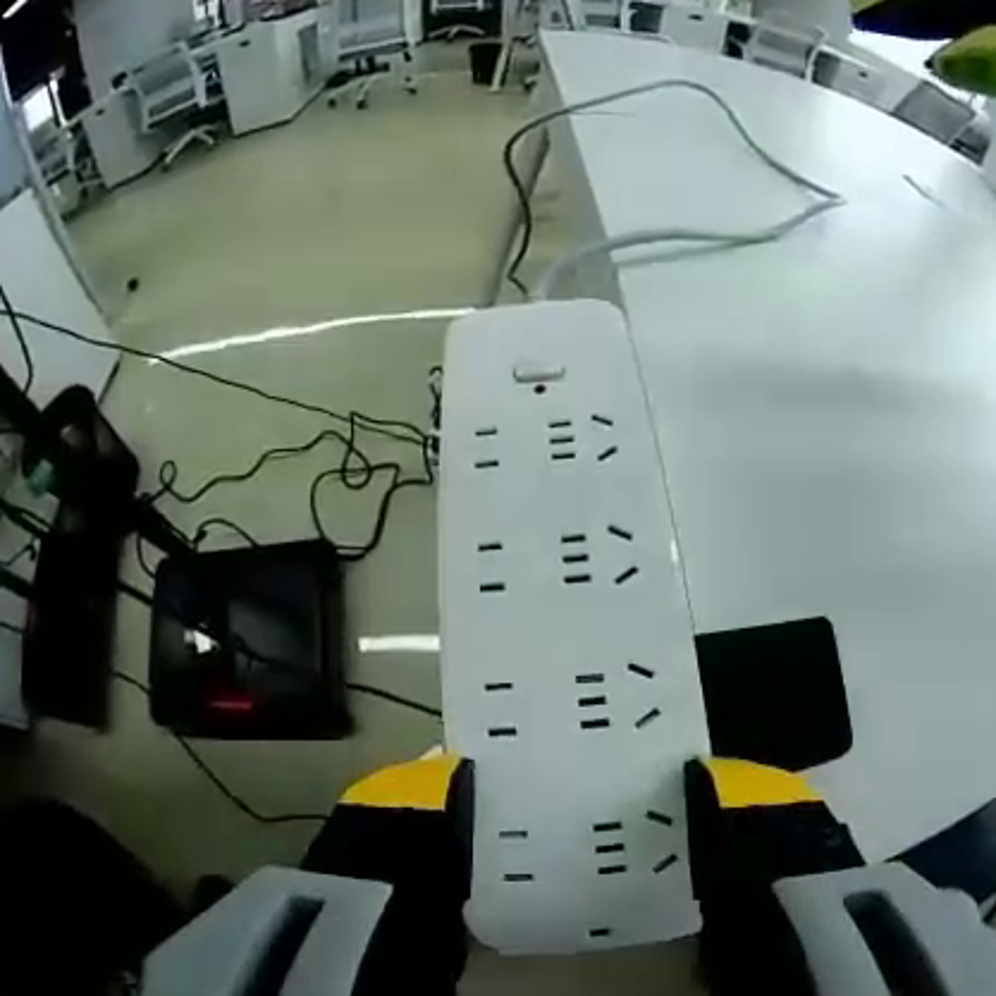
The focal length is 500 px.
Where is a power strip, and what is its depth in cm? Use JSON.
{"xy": [569, 638], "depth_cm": 13.7}
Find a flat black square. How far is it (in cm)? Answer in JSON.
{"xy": [775, 691], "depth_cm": 14.6}
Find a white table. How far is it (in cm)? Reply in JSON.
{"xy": [920, 433], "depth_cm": 21.3}
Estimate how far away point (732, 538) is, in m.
0.172
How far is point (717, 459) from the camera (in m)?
0.186
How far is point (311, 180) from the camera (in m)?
1.553
